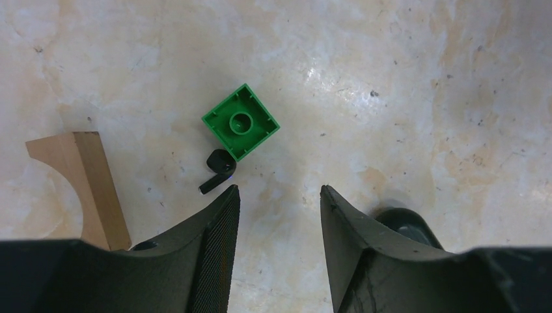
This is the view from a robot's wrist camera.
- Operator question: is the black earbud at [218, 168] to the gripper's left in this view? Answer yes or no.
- Yes.
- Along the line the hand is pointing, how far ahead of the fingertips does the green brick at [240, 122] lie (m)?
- 0.039 meters.
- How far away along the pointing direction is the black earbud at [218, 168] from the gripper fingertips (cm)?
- 2.4 centimeters.
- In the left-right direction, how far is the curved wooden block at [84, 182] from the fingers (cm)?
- 10.5 centimeters to the left.
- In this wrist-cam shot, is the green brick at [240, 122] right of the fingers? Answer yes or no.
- No.
